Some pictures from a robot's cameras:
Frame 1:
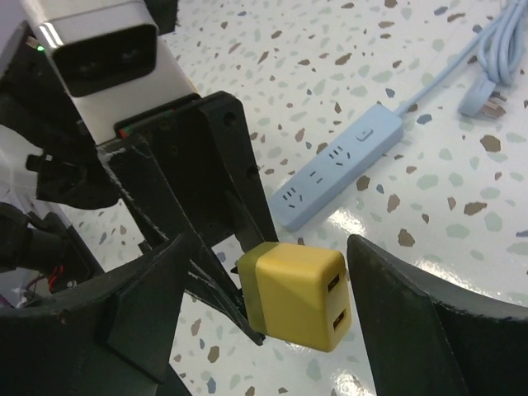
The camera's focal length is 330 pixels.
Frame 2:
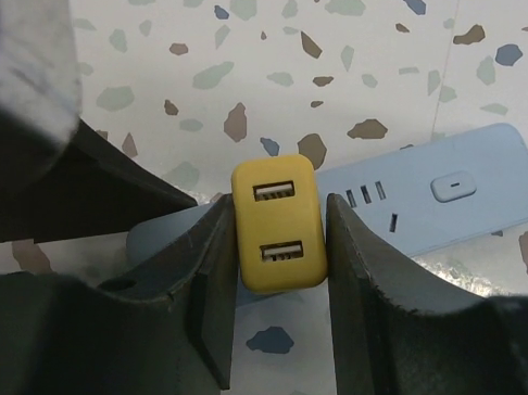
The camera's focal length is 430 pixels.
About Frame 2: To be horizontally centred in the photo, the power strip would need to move left.
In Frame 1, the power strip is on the right.
